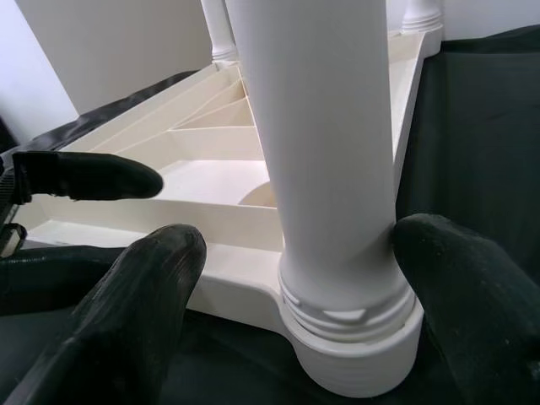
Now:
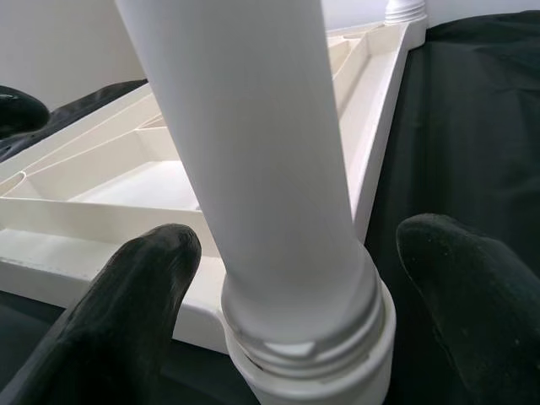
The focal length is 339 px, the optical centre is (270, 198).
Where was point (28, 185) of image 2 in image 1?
hidden
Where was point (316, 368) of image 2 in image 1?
moved
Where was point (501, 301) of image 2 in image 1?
on the gripper
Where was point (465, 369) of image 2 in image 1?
on the gripper
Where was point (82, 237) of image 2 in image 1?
hidden
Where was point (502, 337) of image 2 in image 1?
on the gripper
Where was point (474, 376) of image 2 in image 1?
on the gripper
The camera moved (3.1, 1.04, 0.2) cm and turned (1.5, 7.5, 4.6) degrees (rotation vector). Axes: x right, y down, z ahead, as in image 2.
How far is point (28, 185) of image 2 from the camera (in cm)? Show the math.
Match in image 1: hidden, so can't triangulate
Depth ≈ 25.2 cm
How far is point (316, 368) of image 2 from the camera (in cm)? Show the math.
Match in image 1: it moved, so can't triangulate
Depth ≈ 8.2 cm
